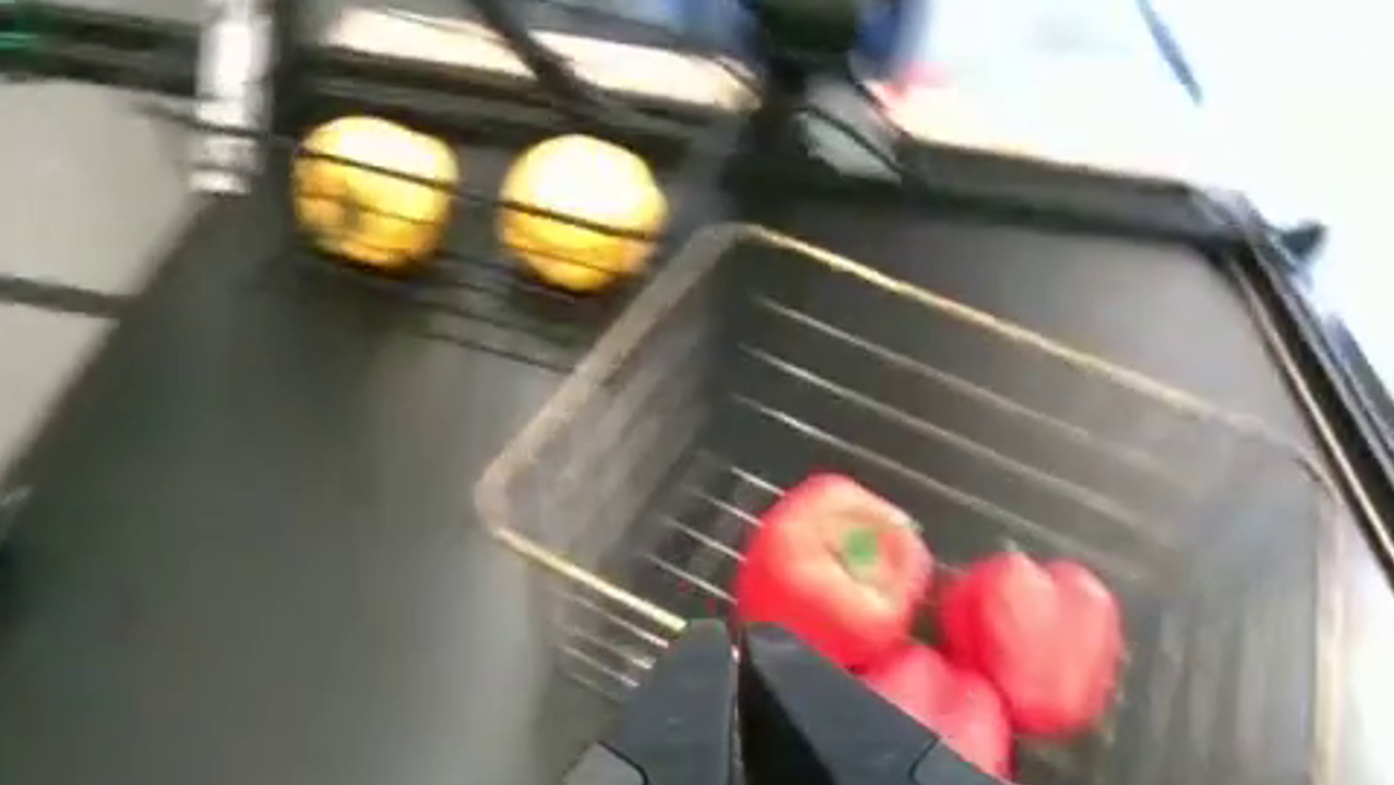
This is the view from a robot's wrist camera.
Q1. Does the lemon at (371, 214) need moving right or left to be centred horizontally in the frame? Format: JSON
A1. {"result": "right"}

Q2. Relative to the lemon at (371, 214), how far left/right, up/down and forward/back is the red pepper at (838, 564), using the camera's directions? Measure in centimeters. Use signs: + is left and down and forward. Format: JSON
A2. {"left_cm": -24.1, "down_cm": 19.6, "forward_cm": -17.0}

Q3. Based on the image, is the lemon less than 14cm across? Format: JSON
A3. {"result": true}

